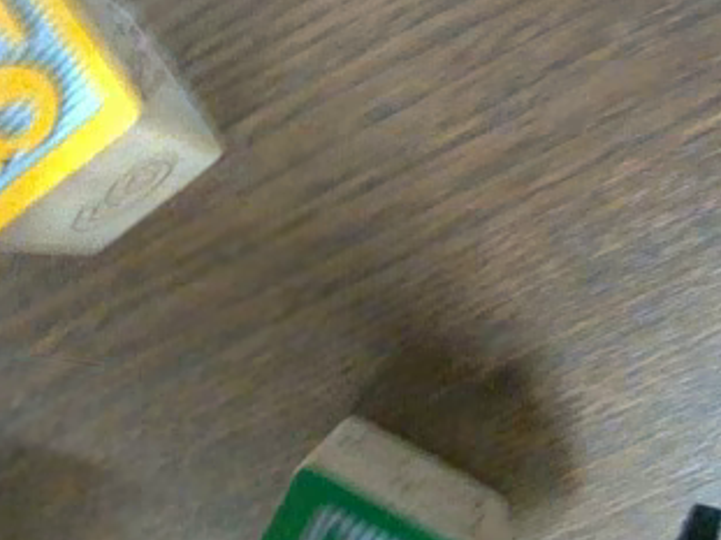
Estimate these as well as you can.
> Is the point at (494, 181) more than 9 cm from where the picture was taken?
Yep.
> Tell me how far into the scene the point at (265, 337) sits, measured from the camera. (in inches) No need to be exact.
5 in.
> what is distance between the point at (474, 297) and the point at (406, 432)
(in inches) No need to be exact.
1 in.
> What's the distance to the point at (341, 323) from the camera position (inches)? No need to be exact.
5 in.
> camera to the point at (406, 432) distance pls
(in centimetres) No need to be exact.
12 cm.
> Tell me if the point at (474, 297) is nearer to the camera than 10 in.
Yep.
